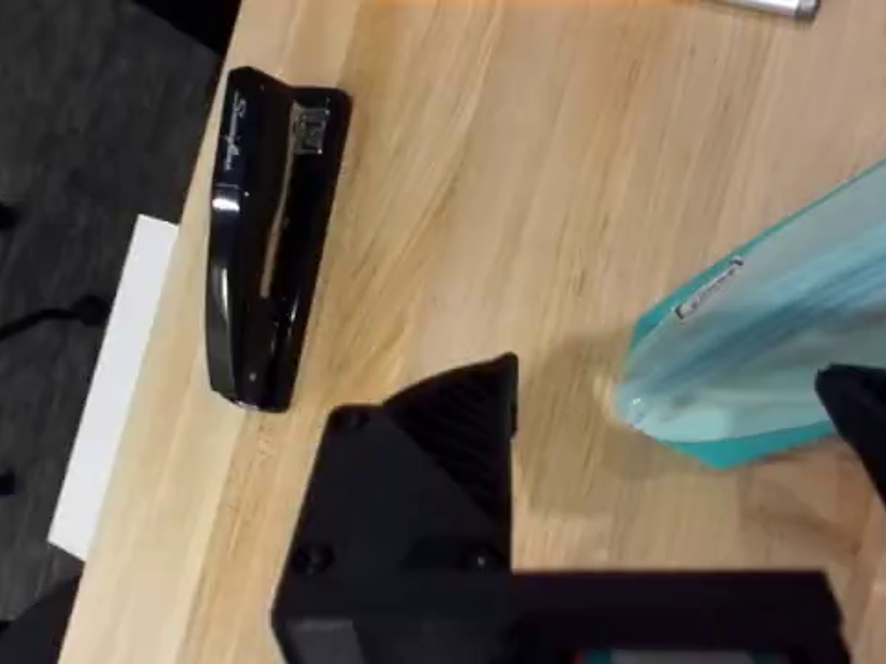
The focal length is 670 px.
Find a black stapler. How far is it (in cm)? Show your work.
Pixel: (283, 130)
Edges: (230, 399), (290, 88)
Span in pixels = sqrt((290 - 230)^2 + (399 - 88)^2) = 317 px
True span: about 16.6 cm
Depth = focal length * true span / span in pixels = 670 * 16.6 / 317 = 35.1 cm
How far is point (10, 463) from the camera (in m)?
1.667
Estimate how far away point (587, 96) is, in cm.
33.9
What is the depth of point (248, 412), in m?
0.394
